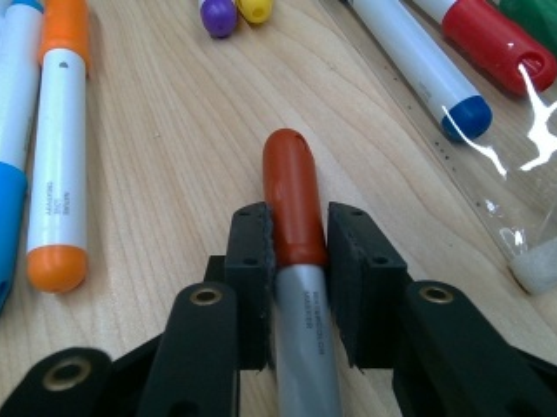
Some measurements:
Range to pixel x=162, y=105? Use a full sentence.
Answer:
The camera is separated from pixel x=162, y=105 by 14.2 cm.
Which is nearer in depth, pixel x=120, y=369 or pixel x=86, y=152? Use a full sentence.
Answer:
Depth-wise, of pixel x=120, y=369 and pixel x=86, y=152, the nearer is pixel x=120, y=369.
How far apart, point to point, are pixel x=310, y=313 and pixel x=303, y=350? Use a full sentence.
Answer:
The real-world distance between pixel x=310, y=313 and pixel x=303, y=350 is approximately 0.8 cm.
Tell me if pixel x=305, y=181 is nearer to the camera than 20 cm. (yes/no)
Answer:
Yes.
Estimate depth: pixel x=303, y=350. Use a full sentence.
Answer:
Pixel x=303, y=350 appears at a camera distance of 7.9 cm.
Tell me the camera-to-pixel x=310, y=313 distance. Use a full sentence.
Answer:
Seen from the camera, pixel x=310, y=313 lies at a depth of 8.3 cm.
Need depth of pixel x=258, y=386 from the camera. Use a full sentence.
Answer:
The depth of pixel x=258, y=386 is 8.2 cm.
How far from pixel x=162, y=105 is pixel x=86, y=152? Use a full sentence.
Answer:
The segment joining pixel x=86, y=152 and pixel x=162, y=105 has a length of 3.3 cm.
